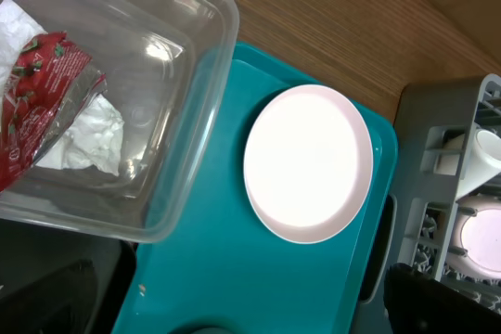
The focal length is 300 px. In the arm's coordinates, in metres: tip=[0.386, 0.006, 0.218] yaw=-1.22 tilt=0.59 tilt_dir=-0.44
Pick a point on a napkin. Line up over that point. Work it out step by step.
Napkin: at (83, 139)
Spot straight below the gripper: (163, 206)
Error right in the picture ≈ -0.051 m
Error up in the picture ≈ 0.047 m
Picture right, in the arm's axes = (cos(yaw), sin(yaw)) = (cos(-1.22), sin(-1.22)) = (0.344, -0.939)
Picture up, in the arm's axes = (-sin(yaw), cos(yaw)) = (0.939, 0.344)
Move = error right · picture right + error up · picture up = -0.051 · (0.344, -0.939) + 0.047 · (0.939, 0.344) = (0.027, 0.064) m
New position = tip + move = (0.386, 0.006) + (0.027, 0.064) = (0.413, 0.070) m
Distance to move = √(0.027² + 0.064²) = 0.069 m
Already lined up (within 0.02 m)? 0.069 ≥ 0.02, so no
